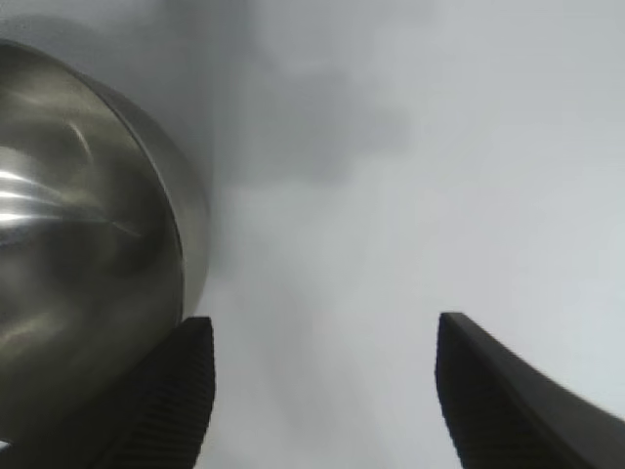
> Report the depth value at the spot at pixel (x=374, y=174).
10.9 inches
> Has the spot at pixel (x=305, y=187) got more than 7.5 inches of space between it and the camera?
yes
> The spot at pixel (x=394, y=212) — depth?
10.9 inches
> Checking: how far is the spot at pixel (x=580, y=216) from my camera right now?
10.1 inches
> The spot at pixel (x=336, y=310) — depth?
11.4 inches
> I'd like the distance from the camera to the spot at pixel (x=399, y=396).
11.4 inches
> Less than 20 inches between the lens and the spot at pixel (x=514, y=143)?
yes
